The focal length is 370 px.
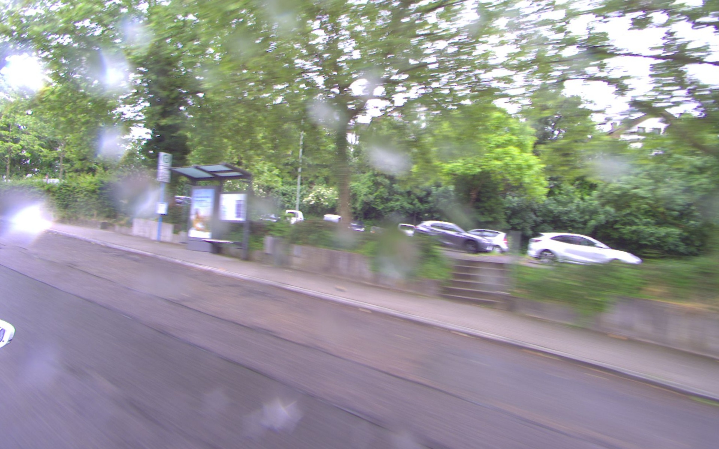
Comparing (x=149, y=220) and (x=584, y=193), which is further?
(x=584, y=193)

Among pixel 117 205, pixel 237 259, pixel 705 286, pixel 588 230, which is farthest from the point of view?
pixel 588 230

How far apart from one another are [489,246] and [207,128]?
15232 millimetres

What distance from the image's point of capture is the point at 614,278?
24.6ft

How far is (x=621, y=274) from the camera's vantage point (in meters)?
7.39

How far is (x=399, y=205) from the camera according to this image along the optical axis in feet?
127

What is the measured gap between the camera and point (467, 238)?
1947 centimetres

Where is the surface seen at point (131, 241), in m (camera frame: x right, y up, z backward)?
(-9.21, -0.26, -14.83)

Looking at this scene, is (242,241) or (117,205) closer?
(242,241)

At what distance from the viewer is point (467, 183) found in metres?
25.1

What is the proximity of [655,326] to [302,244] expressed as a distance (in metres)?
8.81

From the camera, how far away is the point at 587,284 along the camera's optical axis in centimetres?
769

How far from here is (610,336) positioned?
699cm

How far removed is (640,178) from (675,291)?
885 inches

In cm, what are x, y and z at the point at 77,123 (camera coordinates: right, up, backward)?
(-1285, 486, -1676)

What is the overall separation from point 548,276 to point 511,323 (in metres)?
1.74

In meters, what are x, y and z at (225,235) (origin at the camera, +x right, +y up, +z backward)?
(-5.09, -0.02, -13.86)

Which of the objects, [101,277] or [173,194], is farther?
[173,194]

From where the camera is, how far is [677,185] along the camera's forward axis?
75.8 feet

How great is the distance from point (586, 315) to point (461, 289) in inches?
104

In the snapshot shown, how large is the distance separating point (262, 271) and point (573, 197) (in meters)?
36.6

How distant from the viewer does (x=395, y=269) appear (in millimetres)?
9802

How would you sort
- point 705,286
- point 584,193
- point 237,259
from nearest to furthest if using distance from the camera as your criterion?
point 705,286 < point 237,259 < point 584,193
